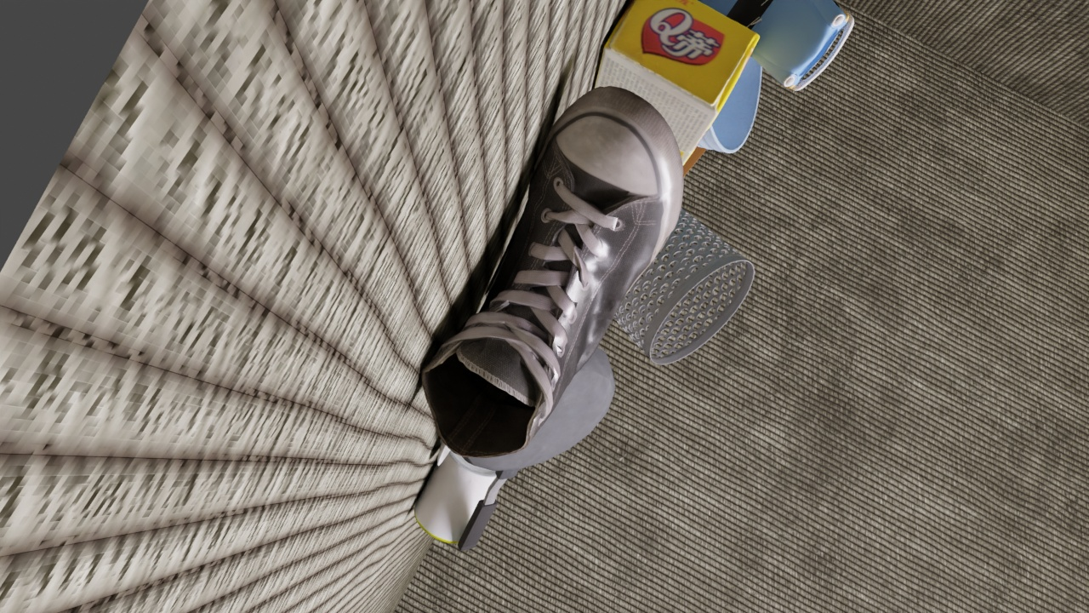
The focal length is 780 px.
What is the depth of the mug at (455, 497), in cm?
95.5
